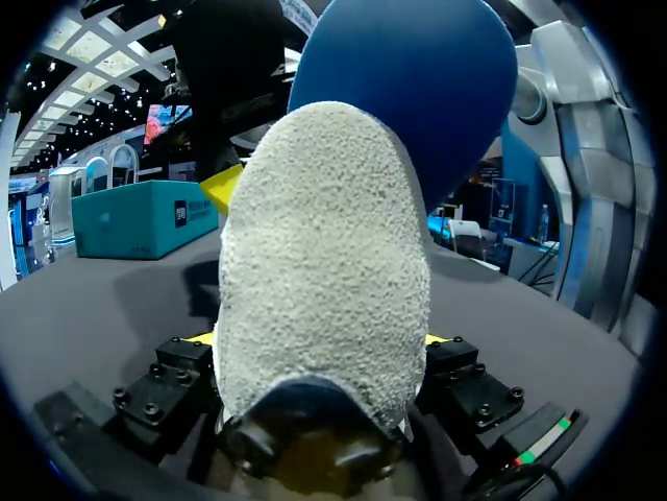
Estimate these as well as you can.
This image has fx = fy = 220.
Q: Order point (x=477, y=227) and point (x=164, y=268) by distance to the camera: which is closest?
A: point (x=164, y=268)
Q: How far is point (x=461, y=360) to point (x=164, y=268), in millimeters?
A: about 373 millimeters
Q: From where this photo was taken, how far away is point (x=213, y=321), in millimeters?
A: about 168 millimeters
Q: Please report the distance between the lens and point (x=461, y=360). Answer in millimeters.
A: about 63 millimeters
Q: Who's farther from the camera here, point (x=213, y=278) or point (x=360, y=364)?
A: point (x=213, y=278)
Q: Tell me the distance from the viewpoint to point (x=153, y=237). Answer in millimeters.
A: about 298 millimeters
